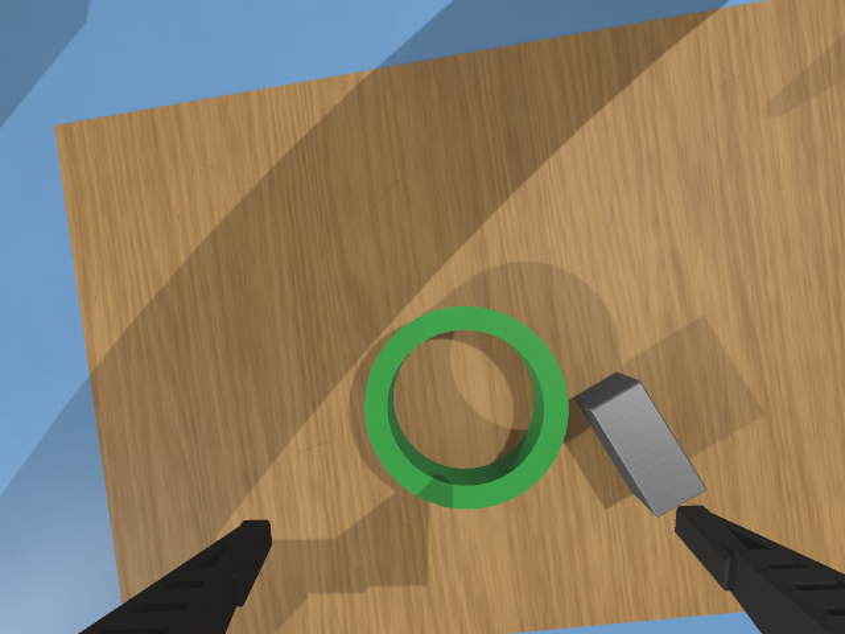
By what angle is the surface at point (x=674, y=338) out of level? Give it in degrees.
Approx. 0°

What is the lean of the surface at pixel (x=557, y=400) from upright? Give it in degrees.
Approx. 90°

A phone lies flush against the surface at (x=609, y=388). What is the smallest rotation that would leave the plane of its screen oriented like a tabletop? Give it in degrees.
Approx. 90°

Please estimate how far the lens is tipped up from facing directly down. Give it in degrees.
Approx. 4°

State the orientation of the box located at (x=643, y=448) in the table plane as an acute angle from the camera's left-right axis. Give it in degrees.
Approx. 59°

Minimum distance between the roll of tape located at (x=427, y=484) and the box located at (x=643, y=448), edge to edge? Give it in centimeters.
Approx. 0.8 centimeters

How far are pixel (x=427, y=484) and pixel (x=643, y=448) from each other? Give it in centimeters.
Approx. 10.2 centimeters

